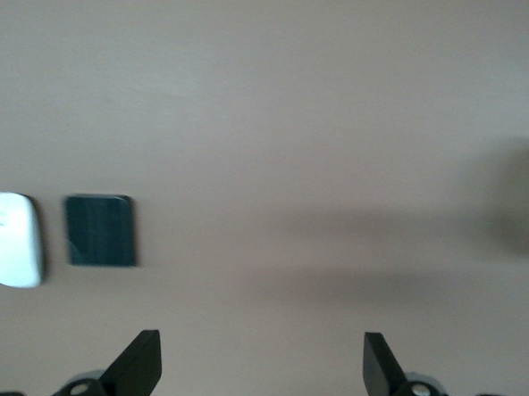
Gripper direction (vertical, image) to get away from the phone: down.
To line up with the mouse, the gripper should sidestep left.
The phone, as compared with the mouse, is found further to the right in the image.
